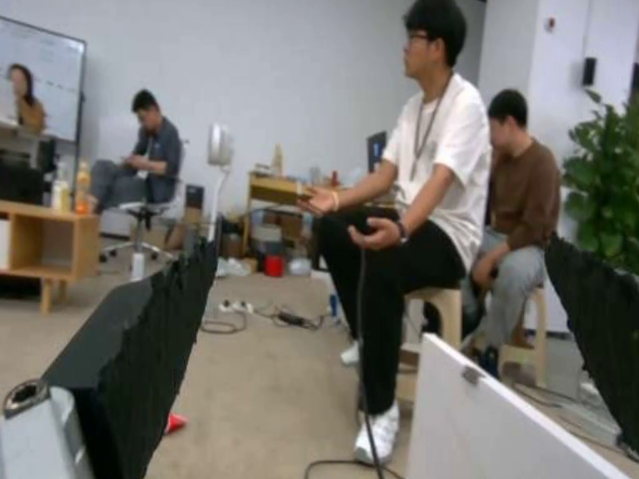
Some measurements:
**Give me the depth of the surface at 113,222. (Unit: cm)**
about 472.2 centimetres

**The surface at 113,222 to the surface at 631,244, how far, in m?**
about 5.137 metres

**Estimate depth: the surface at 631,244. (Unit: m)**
about 3.166 metres

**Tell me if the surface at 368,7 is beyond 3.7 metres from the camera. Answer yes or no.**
yes

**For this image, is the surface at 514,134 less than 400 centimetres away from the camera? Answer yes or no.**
yes

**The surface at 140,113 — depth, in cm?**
about 368.7 centimetres

